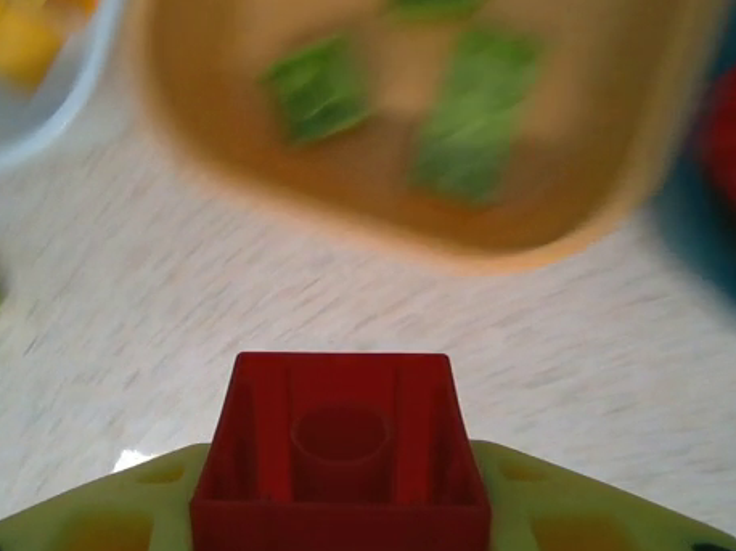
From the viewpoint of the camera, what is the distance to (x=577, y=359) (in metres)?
0.249

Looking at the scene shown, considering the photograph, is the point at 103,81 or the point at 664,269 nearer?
the point at 103,81

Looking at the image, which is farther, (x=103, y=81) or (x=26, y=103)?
(x=26, y=103)

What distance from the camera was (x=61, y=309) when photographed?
0.868 ft

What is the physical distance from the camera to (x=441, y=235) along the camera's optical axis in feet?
0.704

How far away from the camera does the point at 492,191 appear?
23.7cm

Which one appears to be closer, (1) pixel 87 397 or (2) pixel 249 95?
(2) pixel 249 95

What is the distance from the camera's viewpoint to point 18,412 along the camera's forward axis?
270 mm

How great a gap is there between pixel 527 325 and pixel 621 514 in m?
0.183

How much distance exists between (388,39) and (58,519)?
0.214 m

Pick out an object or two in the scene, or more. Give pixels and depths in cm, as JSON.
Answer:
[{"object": "red brick", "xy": [341, 471], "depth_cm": 8.4}]

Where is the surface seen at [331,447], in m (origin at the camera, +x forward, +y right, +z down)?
(0.089, -0.005, 0.024)

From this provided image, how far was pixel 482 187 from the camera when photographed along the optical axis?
0.771 ft

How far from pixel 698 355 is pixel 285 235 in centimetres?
16.5

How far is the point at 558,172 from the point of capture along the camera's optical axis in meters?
0.231

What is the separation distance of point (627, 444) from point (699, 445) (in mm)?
26

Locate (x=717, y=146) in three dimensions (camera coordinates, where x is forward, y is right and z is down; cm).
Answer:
(22.0, 12.0, -4.5)

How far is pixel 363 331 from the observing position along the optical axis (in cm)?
25.5
